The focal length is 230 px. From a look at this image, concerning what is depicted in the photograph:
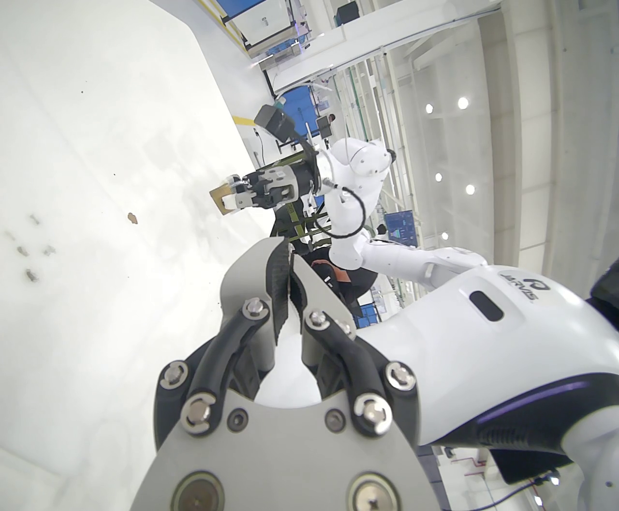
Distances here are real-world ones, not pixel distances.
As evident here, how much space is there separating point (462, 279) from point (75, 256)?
553mm

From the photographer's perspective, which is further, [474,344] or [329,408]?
[474,344]

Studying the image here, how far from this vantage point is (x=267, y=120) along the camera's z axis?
296mm

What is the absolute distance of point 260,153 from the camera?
3422 millimetres

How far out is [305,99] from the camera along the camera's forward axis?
473.4 cm

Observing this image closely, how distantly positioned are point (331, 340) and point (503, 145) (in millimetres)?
4720

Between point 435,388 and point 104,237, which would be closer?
point 104,237

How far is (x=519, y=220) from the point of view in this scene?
324.2 centimetres

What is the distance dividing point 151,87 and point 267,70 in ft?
18.144

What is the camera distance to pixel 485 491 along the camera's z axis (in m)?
3.869

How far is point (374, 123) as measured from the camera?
5.122 metres

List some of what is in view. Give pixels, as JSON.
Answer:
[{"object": "brass lock", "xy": [217, 198]}]

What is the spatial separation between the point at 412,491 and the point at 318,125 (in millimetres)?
5332

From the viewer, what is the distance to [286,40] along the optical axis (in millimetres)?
4233

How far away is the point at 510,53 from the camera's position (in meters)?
2.410

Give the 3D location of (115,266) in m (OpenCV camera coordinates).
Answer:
(-0.178, 0.009, 0.226)

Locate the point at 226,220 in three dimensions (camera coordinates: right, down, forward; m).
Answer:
(-0.140, -0.080, 0.488)

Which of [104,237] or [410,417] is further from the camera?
[104,237]
